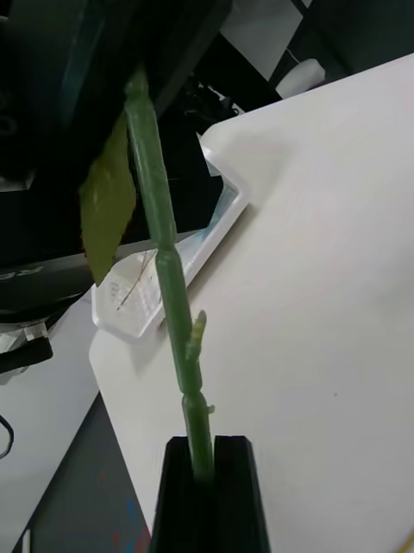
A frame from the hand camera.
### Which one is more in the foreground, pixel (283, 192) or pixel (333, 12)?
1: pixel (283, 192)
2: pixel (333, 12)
1

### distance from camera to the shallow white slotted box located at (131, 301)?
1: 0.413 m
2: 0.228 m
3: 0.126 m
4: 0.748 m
4

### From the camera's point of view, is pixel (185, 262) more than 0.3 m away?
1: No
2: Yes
2

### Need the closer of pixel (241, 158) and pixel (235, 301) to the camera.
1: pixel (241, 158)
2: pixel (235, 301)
2

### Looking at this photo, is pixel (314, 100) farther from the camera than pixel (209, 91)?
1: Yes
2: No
2

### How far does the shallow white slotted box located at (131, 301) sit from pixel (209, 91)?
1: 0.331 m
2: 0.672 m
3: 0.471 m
2

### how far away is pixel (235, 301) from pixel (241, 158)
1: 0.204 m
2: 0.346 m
2

